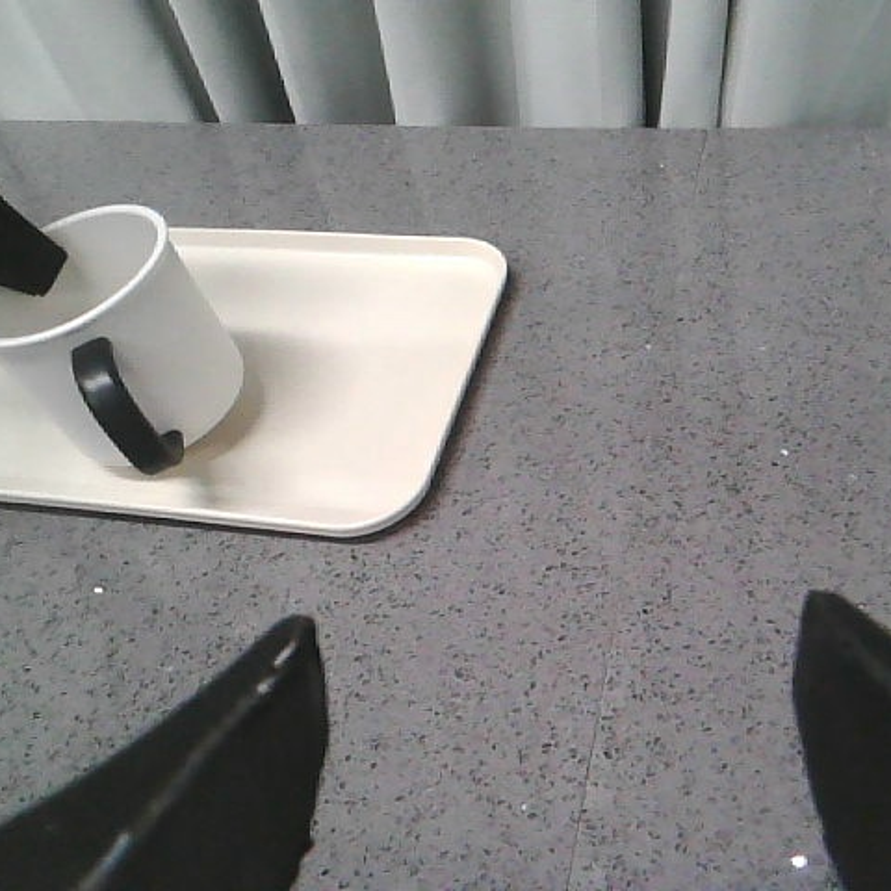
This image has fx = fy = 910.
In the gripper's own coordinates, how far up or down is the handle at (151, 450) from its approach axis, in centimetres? 7.0 cm down
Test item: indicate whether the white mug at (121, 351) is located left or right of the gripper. left
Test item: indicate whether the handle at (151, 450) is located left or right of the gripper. left
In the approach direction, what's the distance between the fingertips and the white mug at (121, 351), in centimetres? about 26.8 cm
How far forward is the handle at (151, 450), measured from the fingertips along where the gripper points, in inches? about 9.7 in
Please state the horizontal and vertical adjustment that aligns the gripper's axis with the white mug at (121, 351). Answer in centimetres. 18.3 cm to the left, then 3.5 cm down
